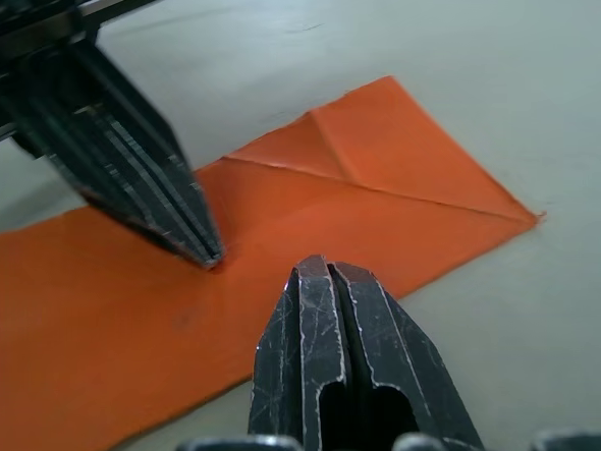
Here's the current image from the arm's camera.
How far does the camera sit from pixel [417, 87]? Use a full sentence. The distance from the camera to pixel [417, 87] is 6.1 in.
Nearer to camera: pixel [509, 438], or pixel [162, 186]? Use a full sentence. The nearer to the camera, of pixel [509, 438] and pixel [162, 186], is pixel [509, 438].
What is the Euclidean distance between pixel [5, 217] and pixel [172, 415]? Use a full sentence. The Euclidean distance from pixel [5, 217] to pixel [172, 415] measures 3.8 in.
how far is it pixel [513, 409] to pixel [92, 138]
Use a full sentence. Taking depth into account, pixel [513, 409] and pixel [92, 138] are 4.8 in apart.
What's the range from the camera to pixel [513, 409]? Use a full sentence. The estimated depth of pixel [513, 409] from the camera is 3.3 in.
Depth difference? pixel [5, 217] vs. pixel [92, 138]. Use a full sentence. With pixel [92, 138] set to zero depth, pixel [5, 217] sits at 1.1 in.
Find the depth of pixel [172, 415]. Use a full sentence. Pixel [172, 415] is at a depth of 3.6 in.
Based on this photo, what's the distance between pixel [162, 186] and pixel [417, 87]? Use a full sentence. The distance from pixel [162, 186] to pixel [417, 87] is 4.1 in.
